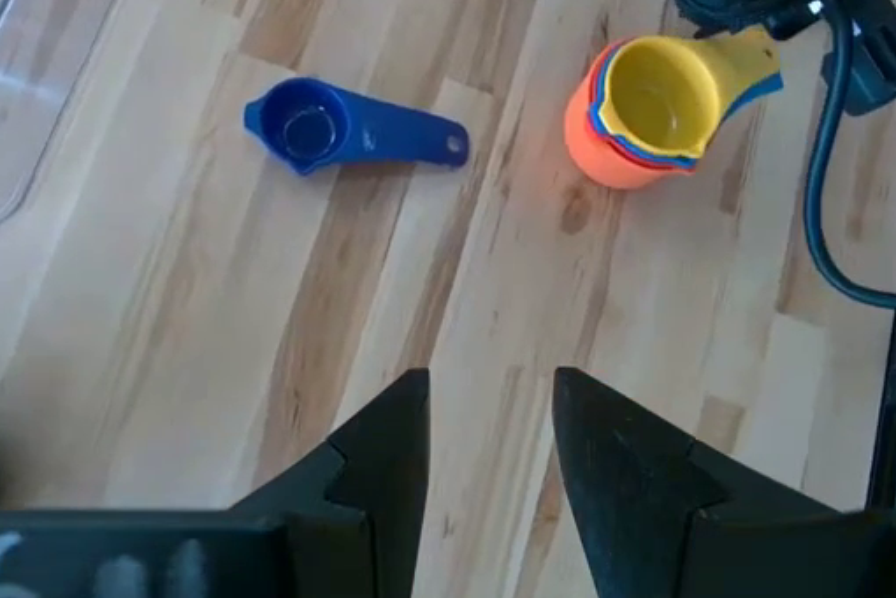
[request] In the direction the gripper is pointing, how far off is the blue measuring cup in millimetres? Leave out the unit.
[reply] 256
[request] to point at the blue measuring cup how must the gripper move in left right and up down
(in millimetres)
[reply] 74 to the left; 32 up
